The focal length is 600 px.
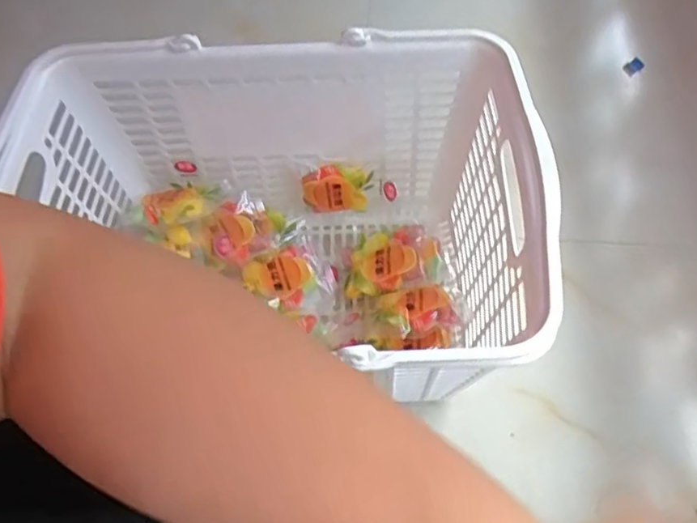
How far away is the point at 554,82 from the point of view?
1.043m

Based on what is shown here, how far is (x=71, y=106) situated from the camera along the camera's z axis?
1.918 ft

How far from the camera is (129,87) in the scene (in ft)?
1.896

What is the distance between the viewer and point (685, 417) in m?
0.592

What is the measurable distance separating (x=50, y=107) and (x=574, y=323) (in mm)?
567

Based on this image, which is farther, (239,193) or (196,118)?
(239,193)

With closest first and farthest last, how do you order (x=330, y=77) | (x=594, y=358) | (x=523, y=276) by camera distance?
(x=523, y=276), (x=330, y=77), (x=594, y=358)

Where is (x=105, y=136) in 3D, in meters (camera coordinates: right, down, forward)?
(-0.250, -0.129, 0.620)

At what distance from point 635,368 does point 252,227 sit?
1.406ft

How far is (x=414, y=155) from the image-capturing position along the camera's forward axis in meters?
0.628

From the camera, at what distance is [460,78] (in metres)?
0.551

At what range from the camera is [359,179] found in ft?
2.092

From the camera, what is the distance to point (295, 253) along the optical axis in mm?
647

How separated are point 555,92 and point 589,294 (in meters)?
0.523

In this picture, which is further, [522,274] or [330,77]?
[330,77]

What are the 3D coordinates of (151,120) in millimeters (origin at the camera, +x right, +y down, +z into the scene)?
(-200, -144, 613)

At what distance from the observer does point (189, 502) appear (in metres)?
0.190

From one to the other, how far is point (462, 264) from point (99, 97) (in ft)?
1.307

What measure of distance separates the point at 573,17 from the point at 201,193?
76.3cm

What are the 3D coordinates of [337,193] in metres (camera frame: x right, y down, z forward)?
(-0.011, -0.073, 0.648)

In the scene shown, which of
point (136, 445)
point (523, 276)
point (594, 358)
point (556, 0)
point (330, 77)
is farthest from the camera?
point (556, 0)

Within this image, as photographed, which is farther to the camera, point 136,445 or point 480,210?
point 480,210

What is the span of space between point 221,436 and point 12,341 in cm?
7.1
